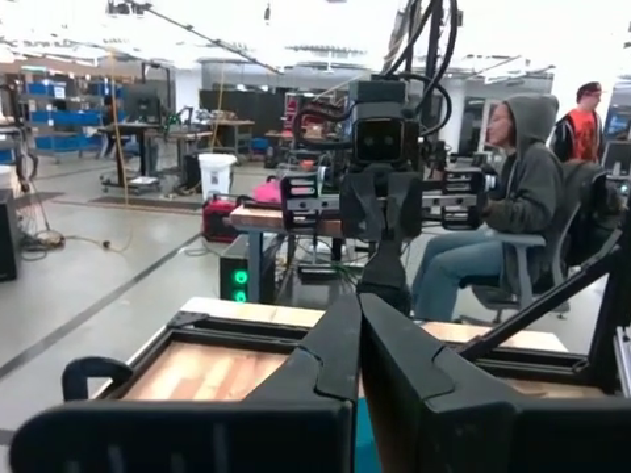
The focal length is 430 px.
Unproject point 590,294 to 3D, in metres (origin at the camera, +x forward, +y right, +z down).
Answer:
(3.156, 2.077, 0.442)

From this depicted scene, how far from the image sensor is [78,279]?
10.590ft

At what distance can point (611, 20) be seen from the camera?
172.56 inches

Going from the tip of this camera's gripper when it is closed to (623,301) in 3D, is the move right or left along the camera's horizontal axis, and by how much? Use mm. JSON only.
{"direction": "right", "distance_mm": 461}

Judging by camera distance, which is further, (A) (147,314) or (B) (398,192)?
(A) (147,314)

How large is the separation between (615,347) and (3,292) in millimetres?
3499

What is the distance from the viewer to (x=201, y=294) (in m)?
3.053

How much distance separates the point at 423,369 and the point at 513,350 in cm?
78.0

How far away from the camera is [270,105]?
5.246 m

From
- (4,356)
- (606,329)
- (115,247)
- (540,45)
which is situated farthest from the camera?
(540,45)

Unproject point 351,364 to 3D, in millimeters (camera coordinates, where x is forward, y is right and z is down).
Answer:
(69, 6, 21)

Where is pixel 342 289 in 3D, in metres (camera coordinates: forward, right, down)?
(2.834, 0.179, 0.355)

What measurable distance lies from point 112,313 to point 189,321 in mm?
2234

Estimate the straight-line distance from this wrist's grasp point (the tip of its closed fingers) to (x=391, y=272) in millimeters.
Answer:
604

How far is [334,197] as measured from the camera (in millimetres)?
408

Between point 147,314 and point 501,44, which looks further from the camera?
point 501,44

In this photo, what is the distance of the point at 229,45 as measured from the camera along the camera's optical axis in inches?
190.74

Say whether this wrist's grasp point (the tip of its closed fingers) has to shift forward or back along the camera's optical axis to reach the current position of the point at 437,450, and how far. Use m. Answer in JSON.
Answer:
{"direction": "back", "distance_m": 0.055}

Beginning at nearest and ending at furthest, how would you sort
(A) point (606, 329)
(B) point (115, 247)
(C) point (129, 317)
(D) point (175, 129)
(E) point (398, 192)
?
(E) point (398, 192)
(A) point (606, 329)
(C) point (129, 317)
(B) point (115, 247)
(D) point (175, 129)

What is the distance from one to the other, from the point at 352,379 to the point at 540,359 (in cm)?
79.5

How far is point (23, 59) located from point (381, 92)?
602.1 centimetres

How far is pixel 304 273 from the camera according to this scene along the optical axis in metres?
2.833

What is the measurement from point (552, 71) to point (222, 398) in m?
5.266

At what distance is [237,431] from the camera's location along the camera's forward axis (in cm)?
3.5

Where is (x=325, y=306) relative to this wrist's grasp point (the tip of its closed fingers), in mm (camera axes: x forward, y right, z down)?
(2522, 49, 415)

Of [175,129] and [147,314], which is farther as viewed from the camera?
[175,129]

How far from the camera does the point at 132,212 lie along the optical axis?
5140 mm
